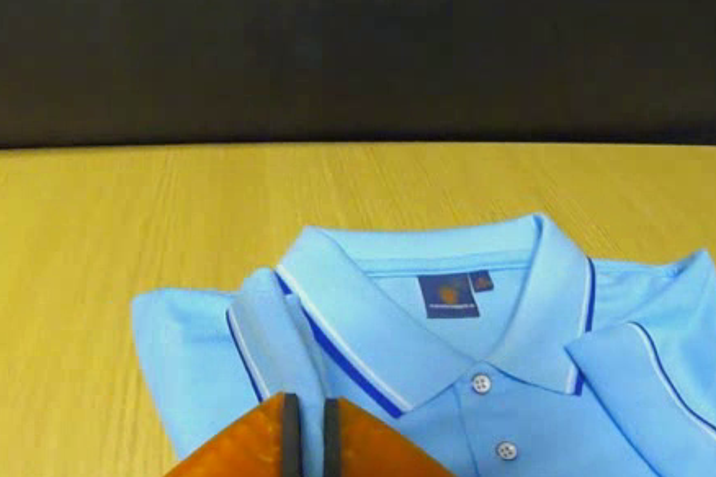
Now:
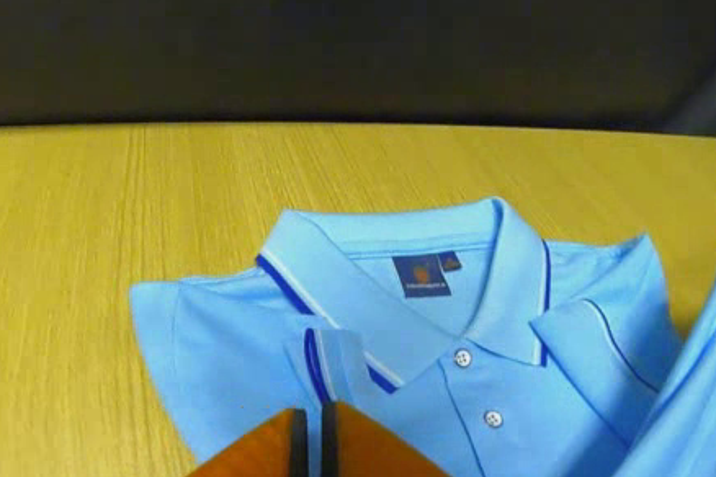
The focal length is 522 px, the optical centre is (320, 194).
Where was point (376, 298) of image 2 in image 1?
[393, 318]
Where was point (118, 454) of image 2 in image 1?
[99, 459]
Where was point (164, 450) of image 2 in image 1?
[144, 459]
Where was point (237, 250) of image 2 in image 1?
[255, 267]
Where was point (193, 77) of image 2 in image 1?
[226, 97]
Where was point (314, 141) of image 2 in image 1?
[352, 159]
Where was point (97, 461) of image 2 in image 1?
[78, 464]
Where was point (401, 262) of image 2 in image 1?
[426, 281]
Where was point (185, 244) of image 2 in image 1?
[203, 259]
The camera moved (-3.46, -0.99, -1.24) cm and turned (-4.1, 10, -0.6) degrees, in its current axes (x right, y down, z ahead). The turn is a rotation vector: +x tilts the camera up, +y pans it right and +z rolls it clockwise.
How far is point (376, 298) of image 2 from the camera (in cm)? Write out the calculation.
Same point in image 1: (393, 318)
Lens distortion: too large to triangulate
Depth by eye ~ 23.7 cm
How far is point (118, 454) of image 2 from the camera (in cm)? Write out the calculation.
Same point in image 1: (99, 459)
Lens distortion: too large to triangulate
Depth by eye ~ 16.0 cm
